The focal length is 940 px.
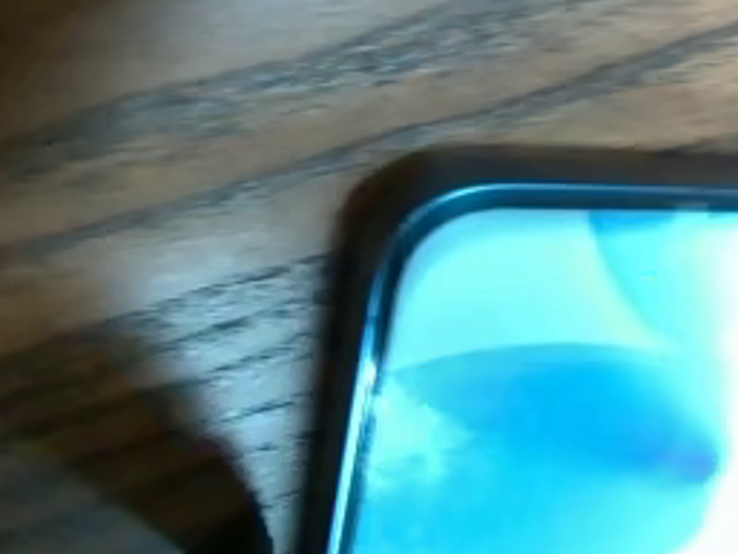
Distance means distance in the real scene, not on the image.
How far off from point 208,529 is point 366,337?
0.093 ft

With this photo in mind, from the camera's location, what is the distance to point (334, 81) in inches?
3.01

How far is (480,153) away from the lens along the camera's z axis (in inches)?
3.27

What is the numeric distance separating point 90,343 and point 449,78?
38 mm

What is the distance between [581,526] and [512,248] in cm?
3.9

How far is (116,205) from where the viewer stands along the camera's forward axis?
0.254 ft

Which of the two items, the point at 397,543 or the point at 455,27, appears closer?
the point at 455,27

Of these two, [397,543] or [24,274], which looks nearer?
[24,274]

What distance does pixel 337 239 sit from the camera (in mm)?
84

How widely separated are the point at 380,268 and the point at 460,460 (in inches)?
0.95

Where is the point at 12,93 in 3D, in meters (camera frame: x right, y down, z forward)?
(-0.026, -0.013, 0.070)

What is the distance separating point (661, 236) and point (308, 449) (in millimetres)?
41

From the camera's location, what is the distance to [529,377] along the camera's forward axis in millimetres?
91

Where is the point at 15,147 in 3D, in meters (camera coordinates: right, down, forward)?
(-0.026, -0.010, 0.073)

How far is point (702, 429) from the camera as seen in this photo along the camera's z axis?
0.330ft

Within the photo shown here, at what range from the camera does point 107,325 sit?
0.272 ft

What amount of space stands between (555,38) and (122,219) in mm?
39

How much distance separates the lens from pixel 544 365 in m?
0.09

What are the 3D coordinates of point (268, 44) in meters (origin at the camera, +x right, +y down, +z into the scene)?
(-0.008, -0.018, 0.074)

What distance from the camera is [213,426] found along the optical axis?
0.09 metres

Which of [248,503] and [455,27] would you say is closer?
[455,27]
